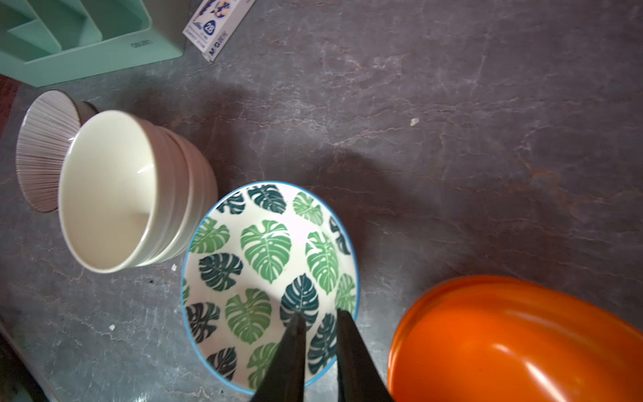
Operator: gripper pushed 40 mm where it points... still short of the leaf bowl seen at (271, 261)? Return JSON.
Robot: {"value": true}
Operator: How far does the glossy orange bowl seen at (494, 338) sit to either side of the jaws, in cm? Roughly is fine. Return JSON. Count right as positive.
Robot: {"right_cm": 10}
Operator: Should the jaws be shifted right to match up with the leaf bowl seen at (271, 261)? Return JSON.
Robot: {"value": false}
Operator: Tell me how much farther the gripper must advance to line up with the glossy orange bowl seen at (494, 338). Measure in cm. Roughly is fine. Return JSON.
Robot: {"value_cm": 2}
